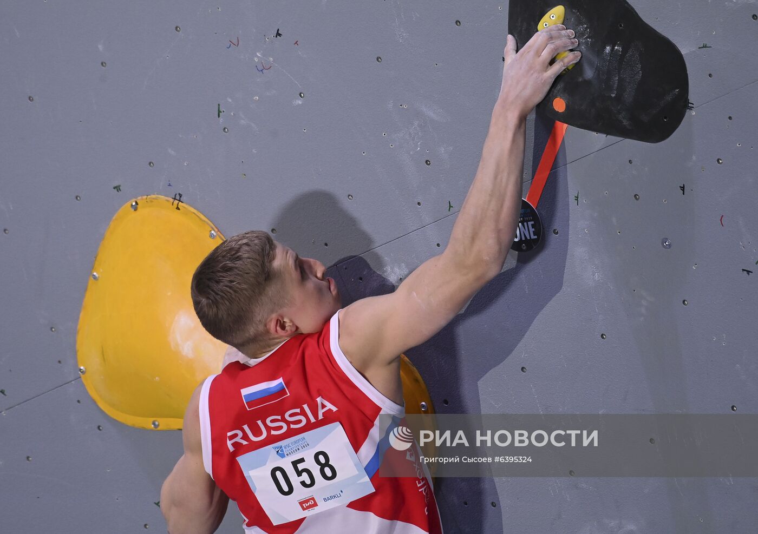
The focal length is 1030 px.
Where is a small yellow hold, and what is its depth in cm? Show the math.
Position in the image: (553, 21)
Opposite edges: (551, 9), (564, 73)
Apparent size = √((564 - 551)² + (73 - 9)²) = 65 px
Real size ≈ 11.9 cm
Depth = focal length · real size / apparent size = 1030 · 11.9 / 65 = 188.6 cm
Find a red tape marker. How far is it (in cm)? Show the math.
Position in the image: (546, 163)
Opposite edges: (530, 204), (562, 123)
Apparent size = √((562 - 530)² + (204 - 123)²) = 87 px
Real size ≈ 16.8 cm
Depth = focal length · real size / apparent size = 1030 · 16.8 / 87 = 198.9 cm
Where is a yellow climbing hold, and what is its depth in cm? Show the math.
Position in the image: (147, 314)
Opposite edges: (138, 425), (158, 195)
Apparent size = √((158 - 138)² + (425 - 195)²) = 231 px
Real size ≈ 51.7 cm
Depth = focal length · real size / apparent size = 1030 · 51.7 / 231 = 230.5 cm
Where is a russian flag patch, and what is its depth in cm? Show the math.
Position in the image: (263, 393)
Opposite edges: (242, 399), (286, 387)
Apparent size = √((286 - 242)² + (399 - 387)²) = 46 px
Real size ≈ 8.1 cm
Depth = focal length · real size / apparent size = 1030 · 8.1 / 46 = 181.4 cm
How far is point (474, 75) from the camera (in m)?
2.010
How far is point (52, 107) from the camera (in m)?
2.378
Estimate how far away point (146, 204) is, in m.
2.335
